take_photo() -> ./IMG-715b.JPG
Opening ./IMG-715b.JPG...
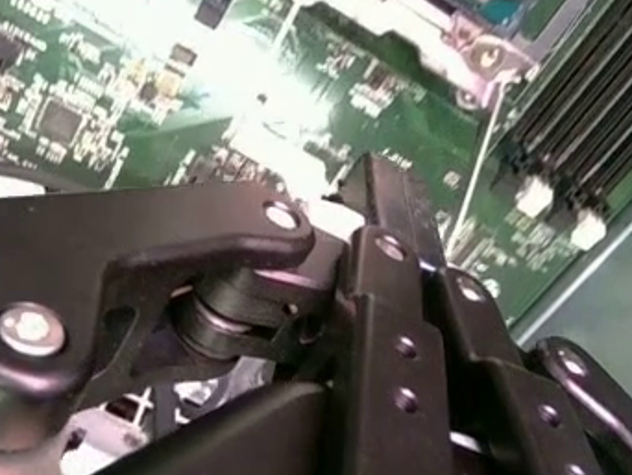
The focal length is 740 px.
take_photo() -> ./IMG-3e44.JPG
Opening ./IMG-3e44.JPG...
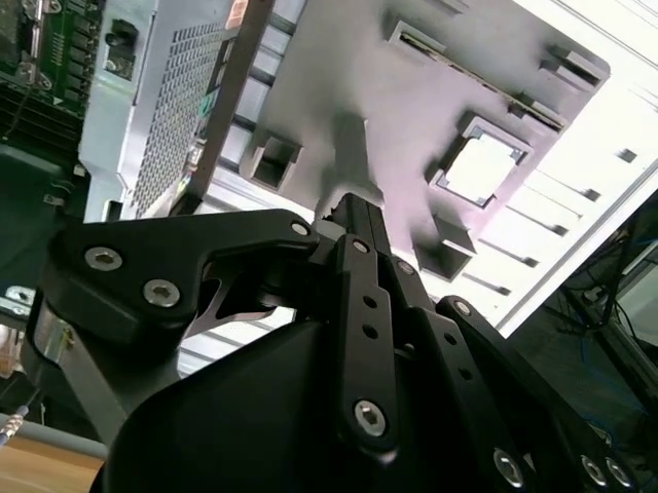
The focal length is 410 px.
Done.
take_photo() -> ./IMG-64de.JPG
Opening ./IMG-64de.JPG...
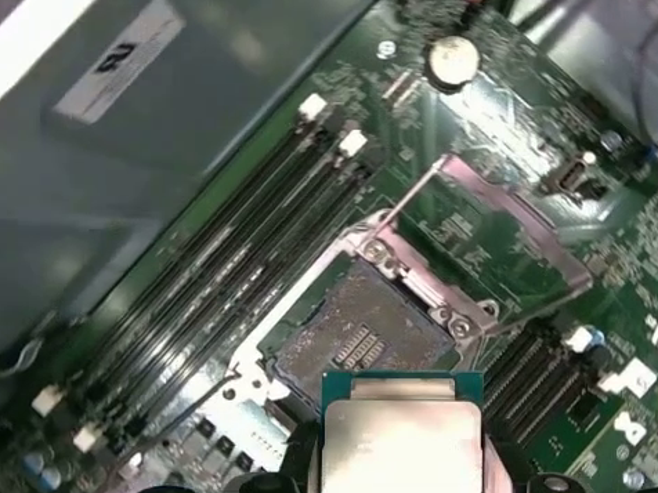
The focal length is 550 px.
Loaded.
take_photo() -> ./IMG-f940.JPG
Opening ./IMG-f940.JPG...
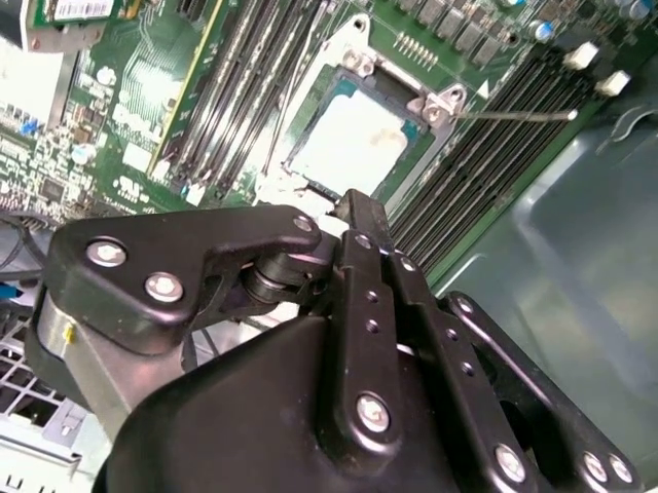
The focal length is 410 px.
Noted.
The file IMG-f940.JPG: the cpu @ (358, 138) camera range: 19.9 centimeters.
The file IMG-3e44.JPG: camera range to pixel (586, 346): 157.2 centimeters.
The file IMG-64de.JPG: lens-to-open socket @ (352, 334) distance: 22.1 centimeters.
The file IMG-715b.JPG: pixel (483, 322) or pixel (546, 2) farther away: Pixel (546, 2).
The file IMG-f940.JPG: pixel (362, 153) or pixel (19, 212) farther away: Pixel (19, 212).
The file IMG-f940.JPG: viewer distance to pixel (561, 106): 19.2 centimeters.
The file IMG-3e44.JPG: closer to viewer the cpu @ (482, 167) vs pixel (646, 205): The cpu @ (482, 167).
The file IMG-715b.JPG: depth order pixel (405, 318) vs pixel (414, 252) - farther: Pixel (414, 252).
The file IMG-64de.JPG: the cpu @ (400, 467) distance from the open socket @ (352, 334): 7.6 centimeters.
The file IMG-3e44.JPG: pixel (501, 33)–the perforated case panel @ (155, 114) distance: 23.9 centimeters.
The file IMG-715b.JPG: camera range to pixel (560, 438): 8.9 centimeters.
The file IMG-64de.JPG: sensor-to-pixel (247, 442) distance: 22.6 centimeters.
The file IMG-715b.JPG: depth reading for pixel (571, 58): 20.6 centimeters.
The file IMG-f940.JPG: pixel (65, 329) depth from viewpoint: 7.0 centimeters.
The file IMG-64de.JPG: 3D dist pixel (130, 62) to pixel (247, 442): 16.1 centimeters.
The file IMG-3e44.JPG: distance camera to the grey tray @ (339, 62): 29.8 centimeters.
